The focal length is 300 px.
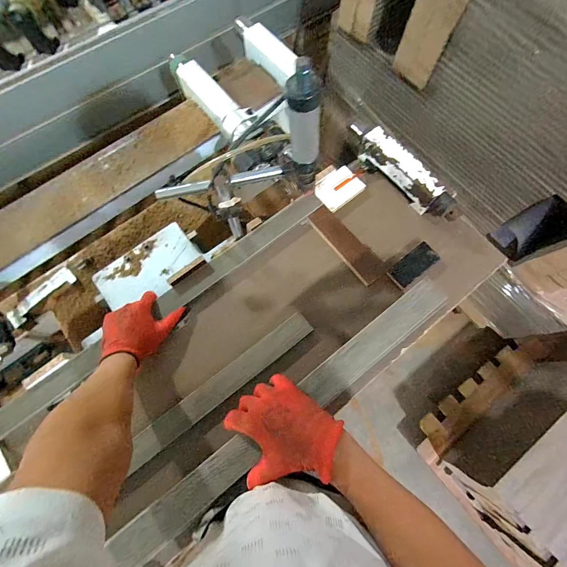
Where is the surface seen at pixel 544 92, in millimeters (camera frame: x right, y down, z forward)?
(617, -450, 706)

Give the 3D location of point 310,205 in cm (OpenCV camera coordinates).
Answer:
(5.7, -16.5, 63.3)

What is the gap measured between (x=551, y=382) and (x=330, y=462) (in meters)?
1.245

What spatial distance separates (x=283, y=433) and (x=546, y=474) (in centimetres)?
126.8

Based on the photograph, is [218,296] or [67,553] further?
[218,296]

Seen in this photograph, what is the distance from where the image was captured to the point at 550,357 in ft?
3.709

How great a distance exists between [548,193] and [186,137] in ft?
3.169

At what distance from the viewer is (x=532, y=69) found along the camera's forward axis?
2.305 ft

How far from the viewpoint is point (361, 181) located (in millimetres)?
651

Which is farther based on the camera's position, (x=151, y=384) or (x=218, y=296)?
(x=218, y=296)

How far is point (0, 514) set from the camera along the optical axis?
6.72 inches

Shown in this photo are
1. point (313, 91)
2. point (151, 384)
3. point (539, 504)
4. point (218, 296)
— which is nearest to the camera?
point (313, 91)

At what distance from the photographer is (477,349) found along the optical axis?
1288mm

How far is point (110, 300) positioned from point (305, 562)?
0.627 meters

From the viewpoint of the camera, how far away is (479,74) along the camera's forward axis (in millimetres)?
793

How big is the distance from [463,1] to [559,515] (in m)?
1.582

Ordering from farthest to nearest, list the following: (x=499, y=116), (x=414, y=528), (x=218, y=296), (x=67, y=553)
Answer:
(x=499, y=116), (x=218, y=296), (x=414, y=528), (x=67, y=553)

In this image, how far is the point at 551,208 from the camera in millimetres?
836

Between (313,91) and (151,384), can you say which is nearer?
(313,91)

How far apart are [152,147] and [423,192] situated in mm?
634

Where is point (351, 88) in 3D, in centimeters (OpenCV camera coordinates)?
(25.0, -71.8, 110.2)

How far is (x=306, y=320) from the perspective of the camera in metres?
0.570

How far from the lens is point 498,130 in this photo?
2.731ft
